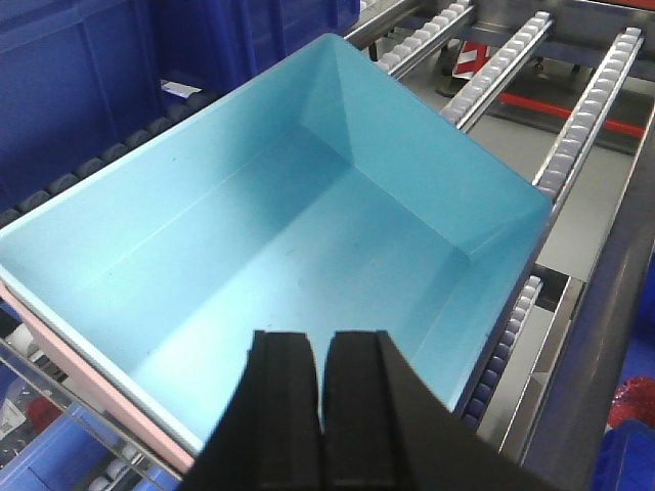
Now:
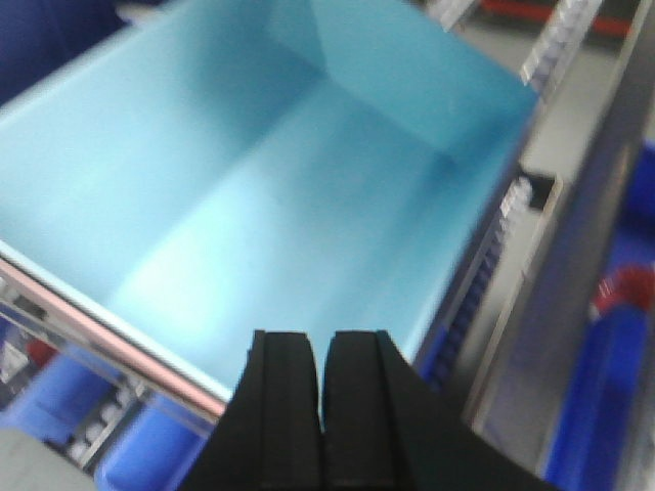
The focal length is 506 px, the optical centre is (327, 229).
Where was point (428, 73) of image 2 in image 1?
[448, 173]
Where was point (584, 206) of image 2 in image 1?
[597, 310]
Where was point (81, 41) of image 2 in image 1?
[125, 118]
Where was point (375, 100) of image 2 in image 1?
[396, 193]
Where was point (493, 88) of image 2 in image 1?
[510, 192]
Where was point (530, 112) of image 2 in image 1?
[545, 217]
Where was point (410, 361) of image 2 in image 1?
hidden
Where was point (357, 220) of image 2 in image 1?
[375, 308]
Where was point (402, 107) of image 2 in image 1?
[422, 202]
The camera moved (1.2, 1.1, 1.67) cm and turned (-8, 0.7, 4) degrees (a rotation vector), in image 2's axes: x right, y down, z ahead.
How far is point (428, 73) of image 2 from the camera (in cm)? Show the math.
Same point in image 1: (448, 173)
Lens distortion: small
Corrected for the turn = (448, 173) rotated by (8, -0.7, -4) degrees = (438, 92)
Parallax in y = 92 - 73 = 19 px
Pixels from centre = 92 - 229 = -137 px
Depth = (focal length * move down - pixels from centre * move ahead) / parallax = (506 * 1.1 - (-137) * 1.67) / 19 = (556.6 - (-228.79)) / 19 = 785.39 / 19 = 41.3 cm
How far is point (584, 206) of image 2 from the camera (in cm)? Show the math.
Same point in image 1: (597, 310)
Lens distortion: small
Corrected for the turn = (597, 310) rotated by (8, -0.7, -4) degrees = (589, 220)
Parallax in y = 220 - 206 = 14 px
Pixels from centre = 220 - 229 = -9 px
Depth = (focal length * move down - pixels from centre * move ahead) / parallax = (506 * 1.1 - (-9) * 1.67) / 14 = (556.6 - (-15.03)) / 14 = 571.63 / 14 = 40.8 cm
